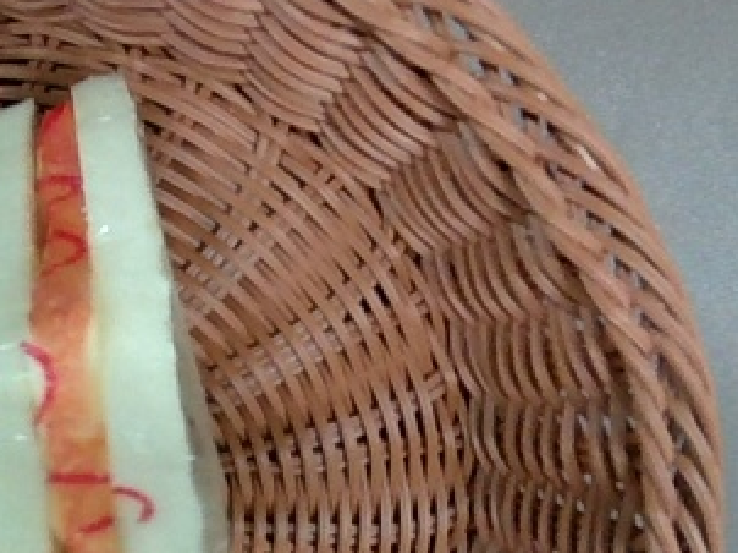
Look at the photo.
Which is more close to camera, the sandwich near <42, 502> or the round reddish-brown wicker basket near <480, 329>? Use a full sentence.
In this photo, of the sandwich near <42, 502> and the round reddish-brown wicker basket near <480, 329>, the one closer to the camera is the sandwich.
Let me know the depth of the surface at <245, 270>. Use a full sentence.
From the lens, the surface at <245, 270> is about 20.5 centimeters away.
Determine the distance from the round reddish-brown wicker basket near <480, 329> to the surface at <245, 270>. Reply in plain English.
Straight-line distance, the round reddish-brown wicker basket near <480, 329> to the surface at <245, 270>: 5.2 centimeters.
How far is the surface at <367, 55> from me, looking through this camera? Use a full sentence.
The surface at <367, 55> appears at a camera distance of 17.3 centimeters.
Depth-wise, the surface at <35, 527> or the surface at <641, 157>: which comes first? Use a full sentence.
Between the surface at <641, 157> and the surface at <35, 527>, the nearer to the camera turns out to be the surface at <35, 527>.
